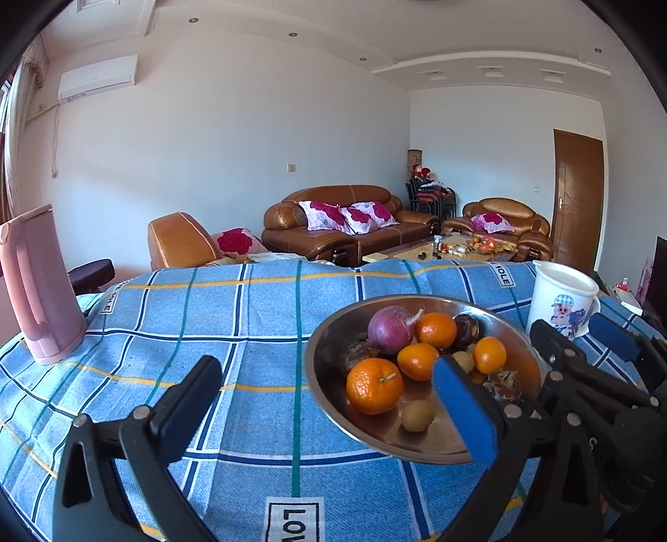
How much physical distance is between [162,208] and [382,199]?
274.6 centimetres

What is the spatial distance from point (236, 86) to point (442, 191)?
126.90 inches

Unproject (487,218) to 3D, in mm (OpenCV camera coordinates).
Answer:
(2100, -866, 2771)

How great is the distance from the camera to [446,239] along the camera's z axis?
202.0 centimetres

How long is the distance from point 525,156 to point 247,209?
3.977 metres

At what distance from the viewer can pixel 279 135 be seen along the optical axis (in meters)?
2.451

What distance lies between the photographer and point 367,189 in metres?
3.222

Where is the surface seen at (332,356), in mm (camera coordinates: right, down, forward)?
(6, 70, 244)

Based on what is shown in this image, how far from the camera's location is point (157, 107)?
154.0 centimetres

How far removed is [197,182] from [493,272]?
8.113 ft

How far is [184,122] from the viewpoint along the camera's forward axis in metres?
1.777

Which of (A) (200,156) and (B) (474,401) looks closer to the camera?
(B) (474,401)

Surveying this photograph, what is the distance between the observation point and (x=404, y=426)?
0.557 ft

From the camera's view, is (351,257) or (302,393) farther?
(351,257)

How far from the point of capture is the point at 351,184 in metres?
3.290

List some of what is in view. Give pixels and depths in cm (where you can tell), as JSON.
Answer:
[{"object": "red onion", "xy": [391, 329], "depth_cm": 24.3}, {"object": "pink kettle", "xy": [40, 288]}, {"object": "steel bowl", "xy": [513, 334], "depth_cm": 22.3}, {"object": "white lidded cartoon mug", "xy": [563, 300]}]

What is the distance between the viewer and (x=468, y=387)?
77mm

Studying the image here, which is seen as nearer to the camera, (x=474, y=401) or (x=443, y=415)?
(x=474, y=401)
